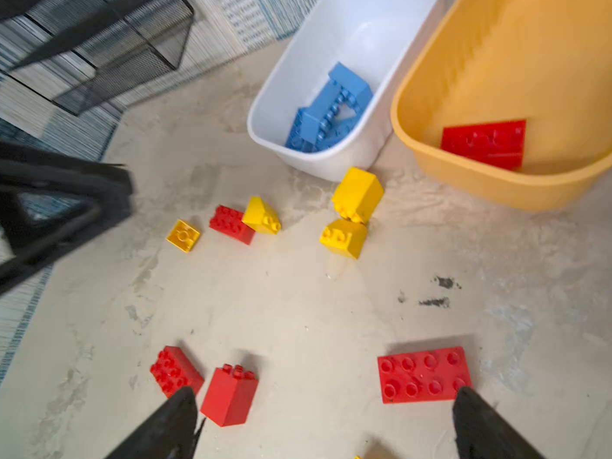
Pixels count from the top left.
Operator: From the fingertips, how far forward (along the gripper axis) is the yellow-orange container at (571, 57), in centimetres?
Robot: 23.8 cm
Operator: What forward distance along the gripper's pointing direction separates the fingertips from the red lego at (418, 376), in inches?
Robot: 3.4 in
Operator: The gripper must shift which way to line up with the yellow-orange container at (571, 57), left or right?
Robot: right
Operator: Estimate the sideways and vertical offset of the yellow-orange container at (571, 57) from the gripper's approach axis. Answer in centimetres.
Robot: right 22.3 cm and up 10.8 cm
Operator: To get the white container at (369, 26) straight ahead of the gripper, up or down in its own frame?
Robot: up
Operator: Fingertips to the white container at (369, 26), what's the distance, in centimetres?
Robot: 44.5 cm
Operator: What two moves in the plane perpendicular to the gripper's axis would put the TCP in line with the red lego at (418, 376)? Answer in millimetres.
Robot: right 70 mm and down 91 mm
